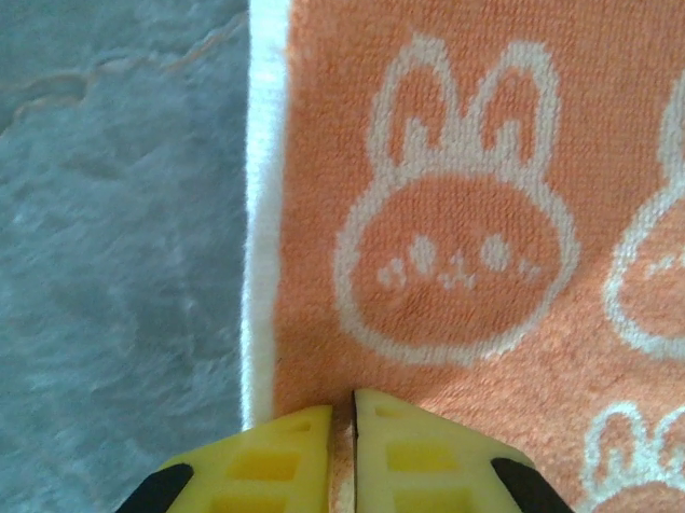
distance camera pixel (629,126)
8.8 centimetres
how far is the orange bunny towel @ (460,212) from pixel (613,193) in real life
3.5 centimetres
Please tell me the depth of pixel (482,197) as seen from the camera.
8.6 centimetres
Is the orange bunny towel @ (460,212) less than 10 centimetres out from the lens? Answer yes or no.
Yes
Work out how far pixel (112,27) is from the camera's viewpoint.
7.0 centimetres
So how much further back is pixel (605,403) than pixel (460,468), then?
3.8 centimetres
